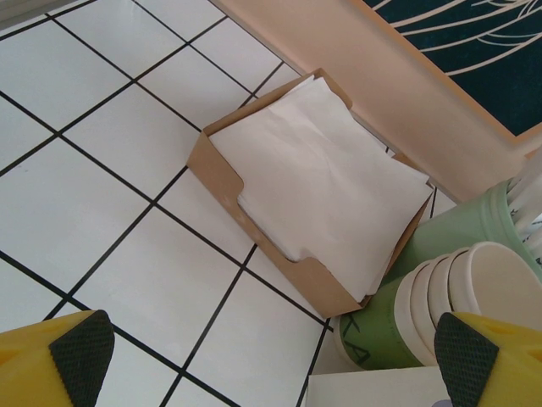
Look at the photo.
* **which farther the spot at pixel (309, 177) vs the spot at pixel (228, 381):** spot at pixel (309, 177)
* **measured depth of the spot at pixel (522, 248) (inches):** 9.8
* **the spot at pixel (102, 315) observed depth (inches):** 3.6
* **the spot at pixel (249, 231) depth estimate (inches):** 12.6
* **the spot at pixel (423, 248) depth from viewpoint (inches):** 13.0
